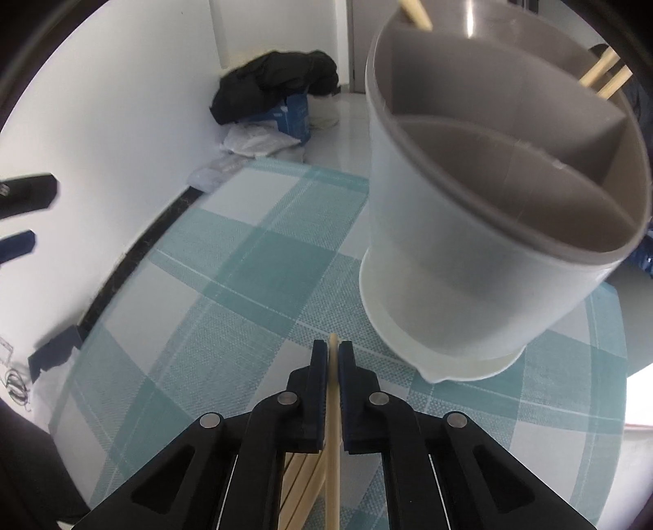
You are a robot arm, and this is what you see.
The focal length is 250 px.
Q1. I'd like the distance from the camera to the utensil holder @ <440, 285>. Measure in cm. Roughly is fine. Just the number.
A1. 7

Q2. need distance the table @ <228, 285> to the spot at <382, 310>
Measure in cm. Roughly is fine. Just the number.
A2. 10

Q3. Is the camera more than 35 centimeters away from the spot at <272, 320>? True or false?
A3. false

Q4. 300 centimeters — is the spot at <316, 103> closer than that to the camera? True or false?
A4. true

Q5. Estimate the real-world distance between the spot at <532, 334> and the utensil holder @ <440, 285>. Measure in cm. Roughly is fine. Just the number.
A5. 5

